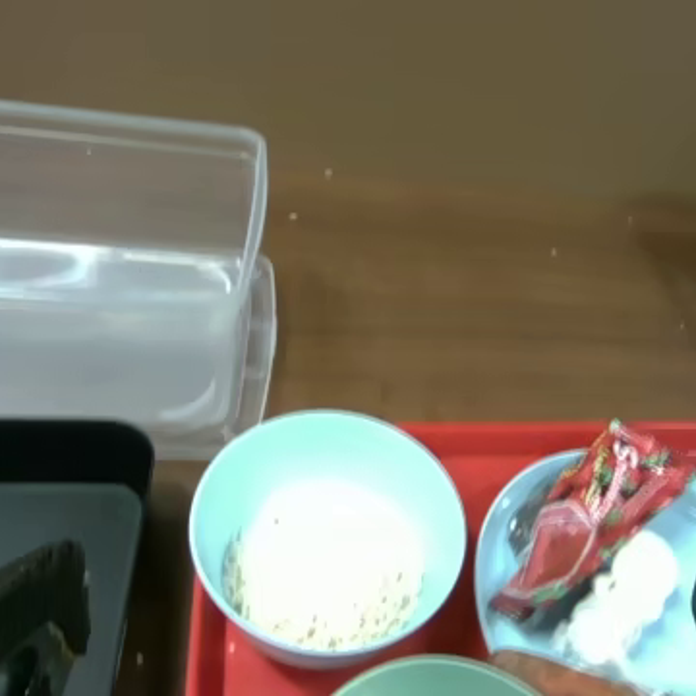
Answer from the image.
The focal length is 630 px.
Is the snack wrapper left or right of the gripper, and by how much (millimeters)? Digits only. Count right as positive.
104

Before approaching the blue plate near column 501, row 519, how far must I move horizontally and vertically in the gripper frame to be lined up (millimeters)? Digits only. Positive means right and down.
[55, 150]

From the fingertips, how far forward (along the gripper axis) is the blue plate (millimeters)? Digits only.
183

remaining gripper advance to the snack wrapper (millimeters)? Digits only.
182

